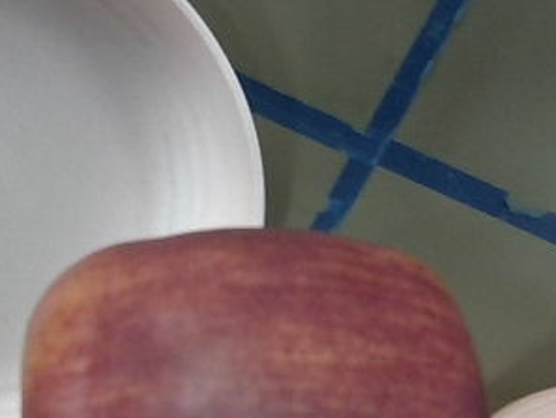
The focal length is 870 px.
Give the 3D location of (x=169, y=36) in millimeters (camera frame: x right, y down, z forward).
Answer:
(-34, -53, 270)

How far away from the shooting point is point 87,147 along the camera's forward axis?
280mm

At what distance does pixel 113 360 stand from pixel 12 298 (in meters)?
0.179

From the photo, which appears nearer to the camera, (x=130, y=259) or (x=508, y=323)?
(x=130, y=259)

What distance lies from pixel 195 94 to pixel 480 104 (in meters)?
0.101

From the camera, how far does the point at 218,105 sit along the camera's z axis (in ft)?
0.893

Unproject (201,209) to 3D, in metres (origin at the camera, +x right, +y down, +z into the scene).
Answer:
(-0.025, 0.000, 0.283)

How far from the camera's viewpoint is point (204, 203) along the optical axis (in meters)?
0.282

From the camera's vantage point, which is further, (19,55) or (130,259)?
(19,55)

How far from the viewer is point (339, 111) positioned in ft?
0.980

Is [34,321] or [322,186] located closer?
[34,321]

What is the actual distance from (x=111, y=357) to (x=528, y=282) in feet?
0.796

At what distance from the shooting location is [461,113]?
0.310 m

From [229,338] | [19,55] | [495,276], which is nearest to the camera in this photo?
[229,338]

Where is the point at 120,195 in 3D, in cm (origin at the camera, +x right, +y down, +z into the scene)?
(-5.2, -0.5, 28.6)

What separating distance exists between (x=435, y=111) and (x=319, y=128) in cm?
4.1

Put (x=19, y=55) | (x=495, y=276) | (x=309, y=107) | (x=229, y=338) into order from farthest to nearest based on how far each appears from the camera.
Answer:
(x=495, y=276), (x=309, y=107), (x=19, y=55), (x=229, y=338)

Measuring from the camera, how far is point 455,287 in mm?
328

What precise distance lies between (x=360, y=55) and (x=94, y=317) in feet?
0.617

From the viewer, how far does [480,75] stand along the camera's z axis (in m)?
0.308

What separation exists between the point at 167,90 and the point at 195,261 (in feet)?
0.497

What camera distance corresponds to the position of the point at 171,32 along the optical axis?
26.9 cm

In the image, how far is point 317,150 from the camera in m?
0.301
